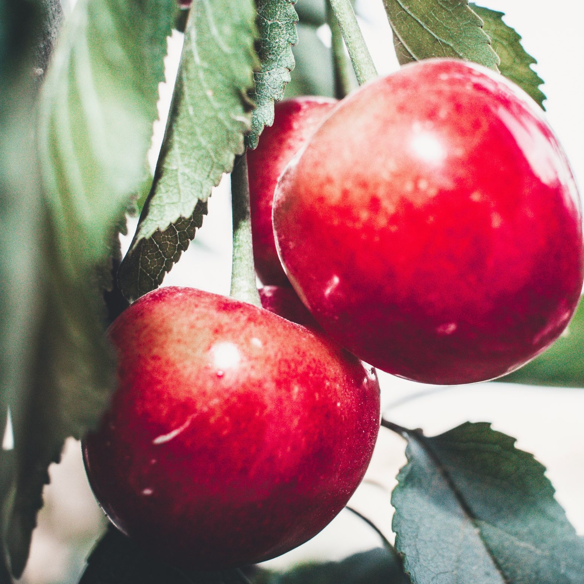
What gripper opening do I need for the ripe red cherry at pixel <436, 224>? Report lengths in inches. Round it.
Approximately 1 in.
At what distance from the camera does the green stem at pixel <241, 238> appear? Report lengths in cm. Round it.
I'd say 7 cm.
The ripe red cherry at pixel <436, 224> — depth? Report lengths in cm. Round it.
Estimated at 6 cm.
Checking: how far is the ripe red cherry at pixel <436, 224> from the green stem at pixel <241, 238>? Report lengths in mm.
It's about 19 mm.
